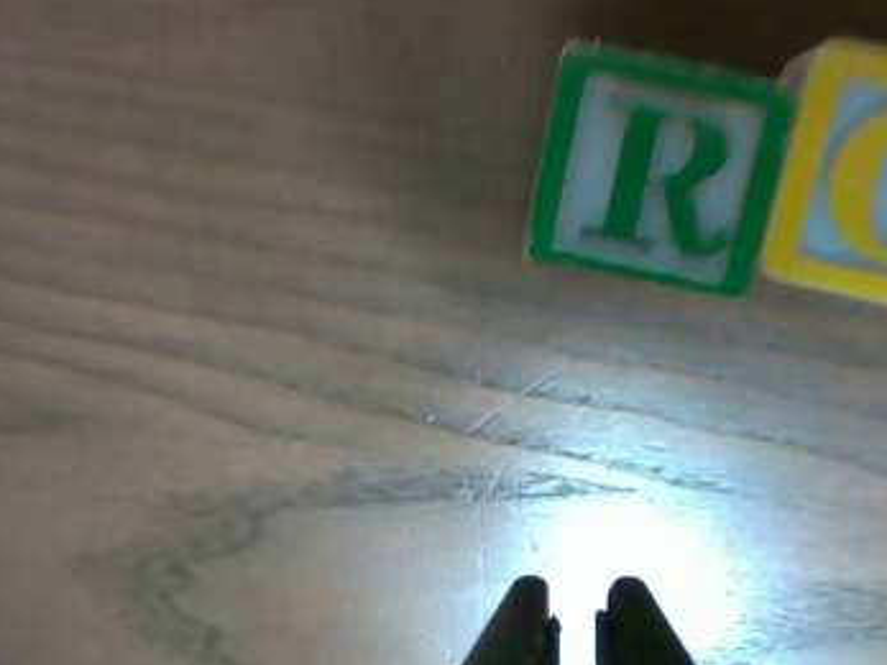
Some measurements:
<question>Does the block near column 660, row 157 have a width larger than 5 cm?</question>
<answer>No.</answer>
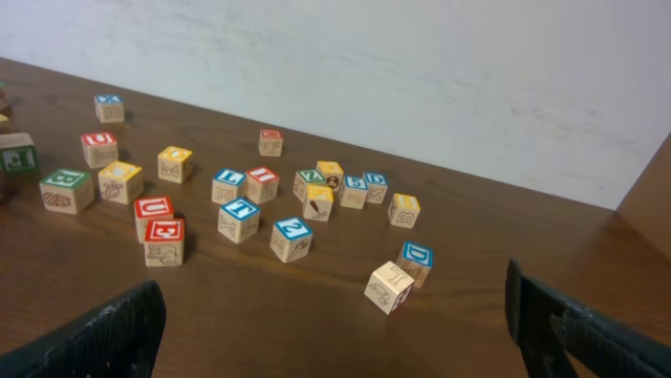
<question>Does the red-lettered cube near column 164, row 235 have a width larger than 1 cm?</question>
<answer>Yes.</answer>
